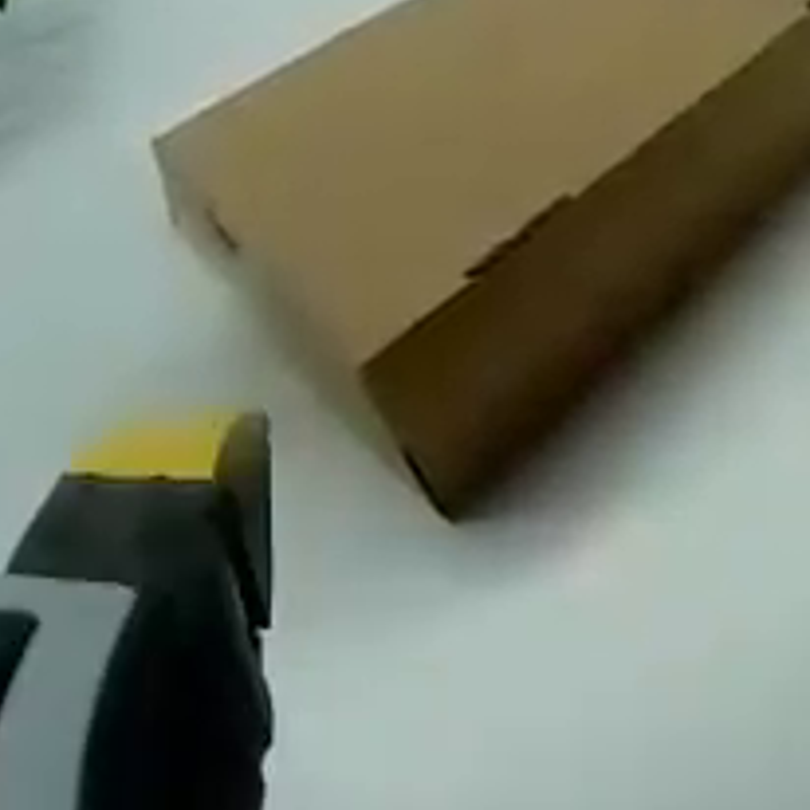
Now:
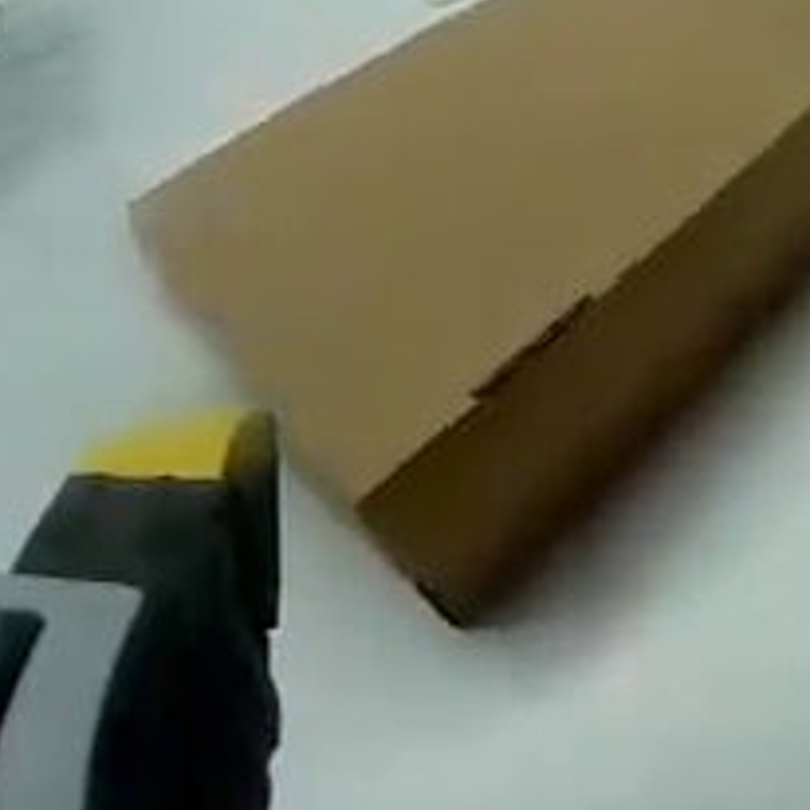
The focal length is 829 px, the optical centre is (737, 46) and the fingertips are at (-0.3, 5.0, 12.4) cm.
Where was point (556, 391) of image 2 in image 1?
[540, 286]
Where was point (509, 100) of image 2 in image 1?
[495, 45]
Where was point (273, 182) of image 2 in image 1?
[281, 118]
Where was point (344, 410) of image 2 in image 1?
[347, 286]
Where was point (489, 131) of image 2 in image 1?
[478, 71]
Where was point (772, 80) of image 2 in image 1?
[732, 26]
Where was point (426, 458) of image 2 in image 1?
[425, 328]
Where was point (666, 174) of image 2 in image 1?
[637, 108]
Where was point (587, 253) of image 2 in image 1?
[567, 164]
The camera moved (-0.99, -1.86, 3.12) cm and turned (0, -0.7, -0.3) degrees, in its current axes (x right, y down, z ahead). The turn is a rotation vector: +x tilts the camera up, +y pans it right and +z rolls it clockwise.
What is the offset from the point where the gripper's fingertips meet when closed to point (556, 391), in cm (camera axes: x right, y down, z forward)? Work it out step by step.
Match in image 1: (540, 286)
Lens distortion: too large to triangulate
Depth by eye ≈ 19.8 cm
Right of the camera ≈ -4.7 cm
Down from the camera ≈ 8.9 cm
Offset = (right, down, depth) − fingertips = (-4.7, 8.9, 19.8) − (-0.3, 5.0, 12.4) = (-4.4, 3.9, 7.4) cm
Between the fingers? no
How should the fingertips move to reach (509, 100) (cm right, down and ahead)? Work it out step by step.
Match in image 1: (495, 45)
Lens distortion: small
With the camera's turn undone = (495, 45) rotated by (0, 0.7, 0.3) degrees = (506, 44)
Shift in y = 44 − 100 = -56 px
Pixels from centre = 44 − 46 = -2 px
Depth = (focal length × move down − pixels from centre × move ahead) / shift = (829 × (-1.86) − (-2) × 3.12) / (-56) = (-1541.94 − (-6.24)) / (-56) = -1535.7 / (-56) = 27.4 cm
Right of the camera ≈ -7.7 cm
Down from the camera ≈ 1.8 cm
Offset = (right, down, depth) − fingertips = (-7.7, 1.8, 27.4) − (-0.3, 5.0, 12.4) = (-7.4, -3.2, 15.0) cm
Between the fingers? no
